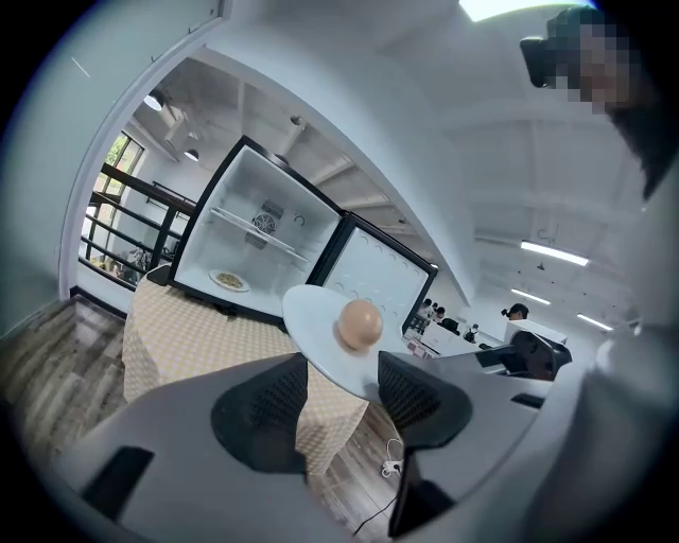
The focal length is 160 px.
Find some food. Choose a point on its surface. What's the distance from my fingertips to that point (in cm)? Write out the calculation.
Where the fingertips would meet: at (352, 346), depth ≈ 11.0 cm
Food: at (358, 322), depth ≈ 11.9 cm
Ahead = object depth - fingertip depth = 11.9 - 11.0 = 0.9 cm
Right of the fingertips ≈ 0.5 cm
Down from the fingertips ≈ -1.5 cm
Distance = √(ahead² + right² + down²) = √(0.9² + 0.5² + (-1.5)²) = 1.8 cm
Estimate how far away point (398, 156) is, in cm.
156.5
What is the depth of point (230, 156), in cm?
31.3
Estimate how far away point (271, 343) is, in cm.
43.7
